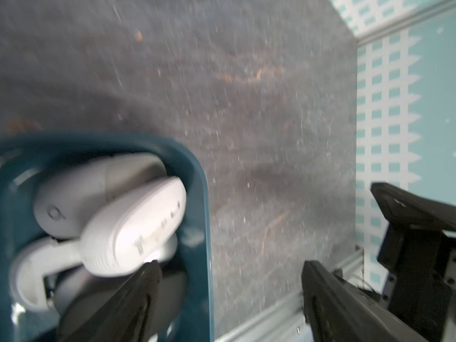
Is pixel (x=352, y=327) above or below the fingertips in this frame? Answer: below
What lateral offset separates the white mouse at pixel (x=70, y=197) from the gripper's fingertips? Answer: 12.5 centimetres to the left
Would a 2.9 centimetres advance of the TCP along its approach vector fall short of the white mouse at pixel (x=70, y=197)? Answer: yes
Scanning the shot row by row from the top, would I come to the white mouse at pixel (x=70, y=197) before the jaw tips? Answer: yes
